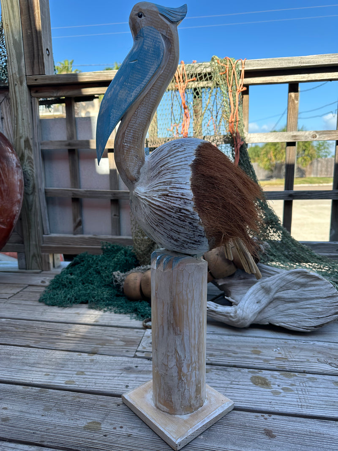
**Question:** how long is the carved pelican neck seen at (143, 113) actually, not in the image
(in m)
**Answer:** 0.207 m.

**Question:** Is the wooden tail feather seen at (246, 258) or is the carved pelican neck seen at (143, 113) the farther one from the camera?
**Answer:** The wooden tail feather.

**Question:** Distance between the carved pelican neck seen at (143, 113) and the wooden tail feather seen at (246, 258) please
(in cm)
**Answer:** 25.8 cm.

